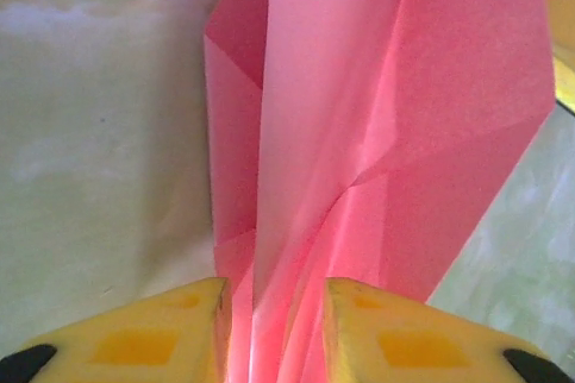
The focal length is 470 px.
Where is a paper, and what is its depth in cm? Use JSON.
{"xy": [379, 60], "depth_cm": 10.8}
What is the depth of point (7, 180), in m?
0.071
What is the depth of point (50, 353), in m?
0.063
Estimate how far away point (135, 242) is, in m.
0.086
